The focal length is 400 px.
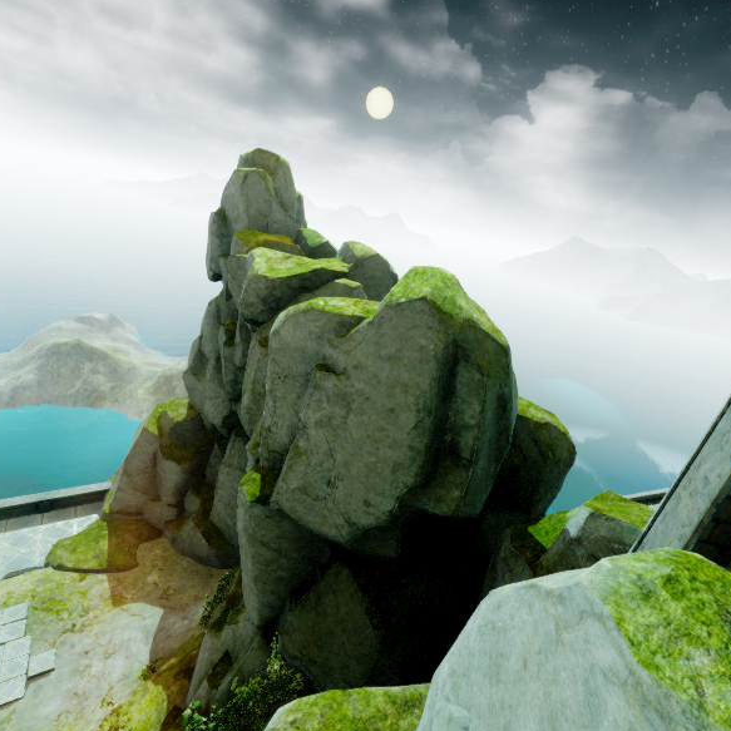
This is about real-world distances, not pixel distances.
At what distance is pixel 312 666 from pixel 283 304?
9.12 m

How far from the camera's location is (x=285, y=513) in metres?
8.78

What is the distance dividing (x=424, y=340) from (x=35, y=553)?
79.7 ft

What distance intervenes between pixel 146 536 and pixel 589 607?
81.9ft

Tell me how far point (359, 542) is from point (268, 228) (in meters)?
14.0

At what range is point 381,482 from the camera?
7519 millimetres

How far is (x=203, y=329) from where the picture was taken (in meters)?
20.2

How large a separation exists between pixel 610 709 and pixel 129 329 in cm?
8971

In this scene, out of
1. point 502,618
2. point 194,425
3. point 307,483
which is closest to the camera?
point 502,618

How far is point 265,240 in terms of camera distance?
51.5ft

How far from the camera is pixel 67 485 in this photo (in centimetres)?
4394

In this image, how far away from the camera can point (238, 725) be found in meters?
7.61

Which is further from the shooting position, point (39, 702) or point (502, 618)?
point (39, 702)

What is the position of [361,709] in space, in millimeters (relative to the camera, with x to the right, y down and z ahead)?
(-35, 3387, 4076)

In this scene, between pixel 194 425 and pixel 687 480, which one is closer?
pixel 687 480

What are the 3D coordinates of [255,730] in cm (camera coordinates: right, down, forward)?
(-200, 662, 753)

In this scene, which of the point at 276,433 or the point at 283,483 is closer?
the point at 283,483

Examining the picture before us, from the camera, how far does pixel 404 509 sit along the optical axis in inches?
300

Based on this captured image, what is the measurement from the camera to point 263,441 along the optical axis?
9.28 m

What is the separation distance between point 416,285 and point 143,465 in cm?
2131

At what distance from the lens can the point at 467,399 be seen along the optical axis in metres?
7.30

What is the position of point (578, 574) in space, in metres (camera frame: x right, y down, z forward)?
(1.36, 1.33, 2.59)

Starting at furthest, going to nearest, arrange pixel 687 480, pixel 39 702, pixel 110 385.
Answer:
pixel 110 385
pixel 39 702
pixel 687 480
